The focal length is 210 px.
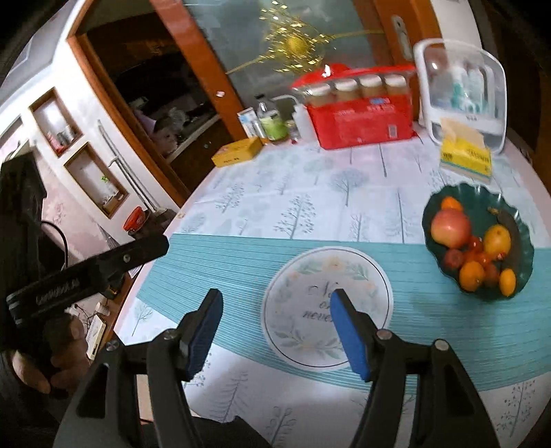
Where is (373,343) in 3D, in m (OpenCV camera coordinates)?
(0.041, 0.044, 0.073)

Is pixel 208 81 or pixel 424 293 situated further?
pixel 208 81

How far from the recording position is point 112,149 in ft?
3.519

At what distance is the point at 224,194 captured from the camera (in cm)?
62.1

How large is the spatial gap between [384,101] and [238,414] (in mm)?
692

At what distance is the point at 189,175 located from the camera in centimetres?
149.2

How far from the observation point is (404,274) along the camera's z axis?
10.65 inches

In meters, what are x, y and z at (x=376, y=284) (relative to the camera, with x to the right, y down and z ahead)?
(0.149, 0.070, 0.281)

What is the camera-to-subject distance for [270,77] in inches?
23.87

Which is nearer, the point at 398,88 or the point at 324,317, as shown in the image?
the point at 324,317

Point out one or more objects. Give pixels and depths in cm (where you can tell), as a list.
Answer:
- yellow-orange fruit [497, 239]
- dark green scalloped plate [482, 213]
- apple [451, 227]: 22.0 cm

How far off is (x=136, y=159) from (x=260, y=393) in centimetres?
151.5

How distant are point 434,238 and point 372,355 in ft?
0.894

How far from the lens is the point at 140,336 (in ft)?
1.266

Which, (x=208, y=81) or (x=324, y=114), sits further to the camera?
(x=208, y=81)

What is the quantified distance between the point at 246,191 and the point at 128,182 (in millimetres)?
1247

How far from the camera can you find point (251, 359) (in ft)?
0.918

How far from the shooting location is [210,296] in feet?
0.358
